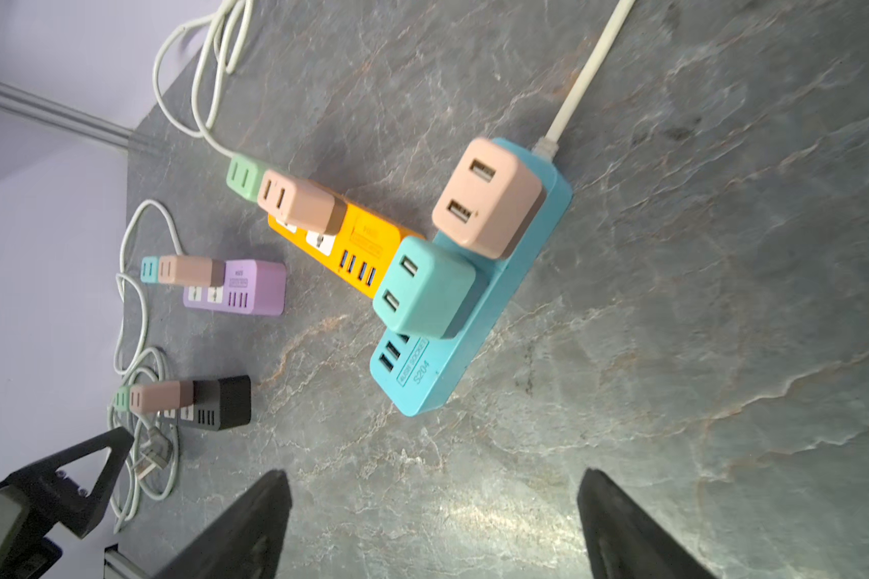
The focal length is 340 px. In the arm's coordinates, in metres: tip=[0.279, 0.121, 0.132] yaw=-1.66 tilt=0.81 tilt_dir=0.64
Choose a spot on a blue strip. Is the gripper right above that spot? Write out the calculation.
Blue strip: at (431, 380)
Spot straight below the gripper: (551, 408)
Offset right in the picture ≈ -0.061 m
Offset up in the picture ≈ 0.015 m
Picture right, in the arm's axes = (cos(yaw), sin(yaw)) = (cos(-1.66), sin(-1.66)) = (-0.089, -0.996)
Picture up, in the arm's axes = (-sin(yaw), cos(yaw)) = (0.996, -0.089)
Move = offset right * picture right + offset up * picture up = -0.061 * (-0.089, -0.996) + 0.015 * (0.996, -0.089) = (0.020, 0.059) m
Goal = tip + move = (0.279, 0.121) + (0.020, 0.059) = (0.299, 0.180) m
Distance to move = sqrt(0.020^2 + 0.059^2) = 0.062 m
Lined up (within 0.02 m)? 0.062 >= 0.02, so no
